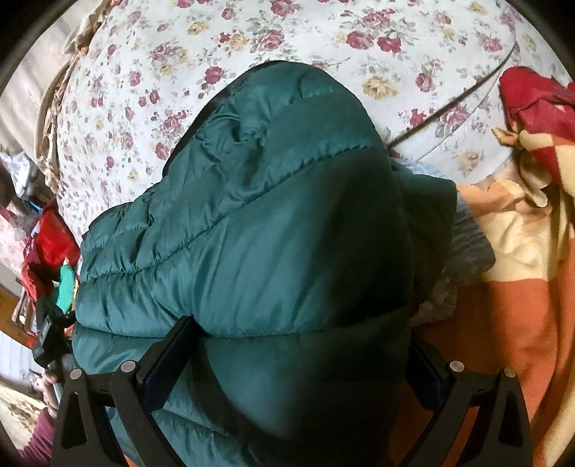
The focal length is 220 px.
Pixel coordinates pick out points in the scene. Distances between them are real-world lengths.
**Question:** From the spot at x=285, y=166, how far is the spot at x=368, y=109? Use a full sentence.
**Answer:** The segment joining the spot at x=285, y=166 and the spot at x=368, y=109 has a length of 13.7 centimeters.

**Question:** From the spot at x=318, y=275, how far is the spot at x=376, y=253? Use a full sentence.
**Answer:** The segment joining the spot at x=318, y=275 and the spot at x=376, y=253 has a length of 1.7 centimeters.

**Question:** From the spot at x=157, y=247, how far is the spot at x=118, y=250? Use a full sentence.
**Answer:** The segment joining the spot at x=157, y=247 and the spot at x=118, y=250 has a length of 6.4 centimeters.

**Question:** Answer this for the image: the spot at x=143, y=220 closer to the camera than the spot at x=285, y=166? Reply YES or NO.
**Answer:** NO

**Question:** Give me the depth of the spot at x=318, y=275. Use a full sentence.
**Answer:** The spot at x=318, y=275 appears at a camera distance of 5.7 centimeters.

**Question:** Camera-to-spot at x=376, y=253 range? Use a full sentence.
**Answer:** The spot at x=376, y=253 has a depth from the camera of 5.6 centimeters.

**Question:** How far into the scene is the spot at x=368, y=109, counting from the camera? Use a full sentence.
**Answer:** In camera coordinates, the spot at x=368, y=109 has a depth of 14.4 centimeters.

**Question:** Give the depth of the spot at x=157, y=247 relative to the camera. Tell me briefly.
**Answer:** The depth of the spot at x=157, y=247 is 11.2 centimeters.

